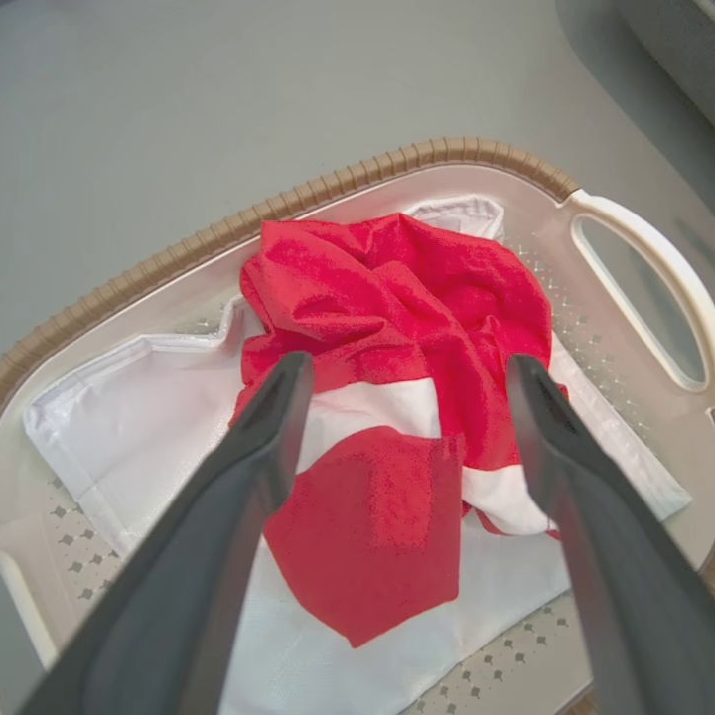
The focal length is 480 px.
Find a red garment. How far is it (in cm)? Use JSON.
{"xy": [410, 301], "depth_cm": 21.5}
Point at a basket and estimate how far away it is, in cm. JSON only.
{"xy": [13, 522], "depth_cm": 19.0}
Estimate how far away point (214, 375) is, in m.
0.26
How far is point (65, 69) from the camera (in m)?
0.40
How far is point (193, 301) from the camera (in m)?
0.23
